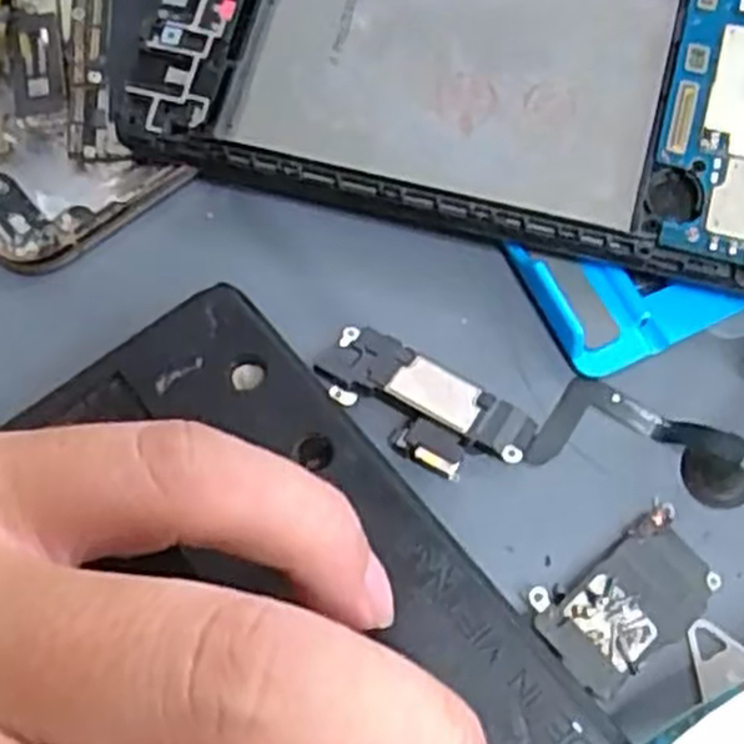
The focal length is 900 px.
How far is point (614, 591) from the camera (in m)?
0.165
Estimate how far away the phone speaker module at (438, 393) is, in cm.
17.9
